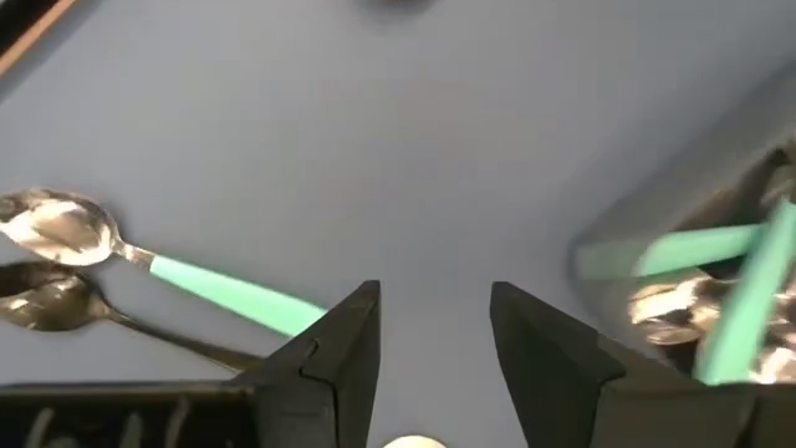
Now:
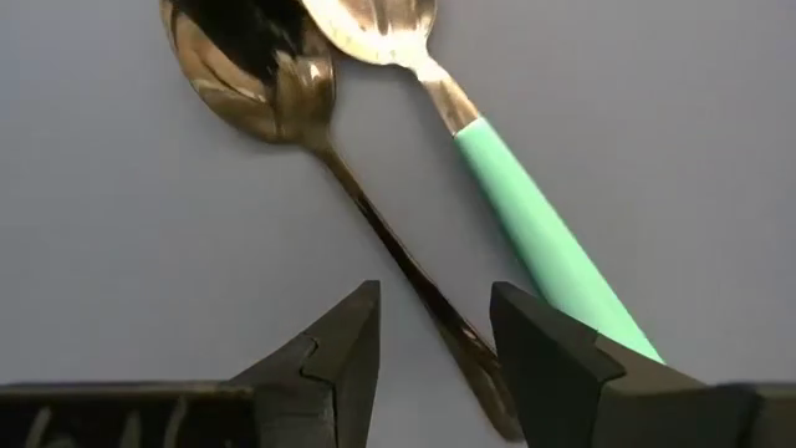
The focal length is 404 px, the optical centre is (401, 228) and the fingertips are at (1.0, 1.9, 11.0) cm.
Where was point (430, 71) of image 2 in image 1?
[126, 248]
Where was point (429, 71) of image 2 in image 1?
[127, 250]
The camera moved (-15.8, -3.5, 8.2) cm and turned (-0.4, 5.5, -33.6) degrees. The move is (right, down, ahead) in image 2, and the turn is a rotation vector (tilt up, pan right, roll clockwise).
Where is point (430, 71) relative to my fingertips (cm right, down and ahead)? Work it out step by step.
Same point in image 1: (126, 248)
Lens distortion: small
With the camera's turn undone = (126, 248) rotated by (0.4, -5.5, 33.6) degrees = (106, 68)
Disparity in x = 106 - 430 = -324 px
Pixels from centre = 106 - 401 = -295 px
Depth = (focal length · move right - pixels from centre · move ahead) / disparity = (404 · (-15.8) - (-295) · 8.2) / (-324) = (-6383.2 - (-2419)) / (-324) = -3964.2 / (-324) = 12.2 cm
Right of the camera = (x - centre x) · depth / focal length = (430 - 401) · 12.2 / 404 = 0.9 cm
Down from the camera = (y - centre y) · depth / focal length = (71 - 228) · 12.2 / 404 = -4.7 cm
From the fingertips = (right, down, depth) - fingertips = (0.9, -4.7, 12.2) - (1.0, 1.9, 11.0) = (-0.1, -6.6, 1.2) cm
Is that point where the fingertips would close? no
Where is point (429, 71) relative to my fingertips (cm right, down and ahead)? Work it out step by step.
Same point in image 1: (127, 250)
Lens distortion: small
With the camera's turn undone = (127, 250) rotated by (0.4, -5.5, 33.6) degrees = (106, 71)
Disparity in x = 106 - 429 = -323 px
Pixels from centre = 106 - 401 = -295 px
Depth = (focal length · move right - pixels from centre · move ahead) / disparity = (404 · (-15.8) - (-295) · 8.2) / (-323) = (-6383.2 - (-2419)) / (-323) = -3964.2 / (-323) = 12.3 cm
Right of the camera = (x - centre x) · depth / focal length = (429 - 401) · 12.3 / 404 = 0.9 cm
Down from the camera = (y - centre y) · depth / focal length = (71 - 228) · 12.3 / 404 = -4.8 cm
From the fingertips = (right, down, depth) - fingertips = (0.9, -4.8, 12.3) - (1.0, 1.9, 11.0) = (-0.1, -6.7, 1.3) cm
Is that point where the fingertips would close? no
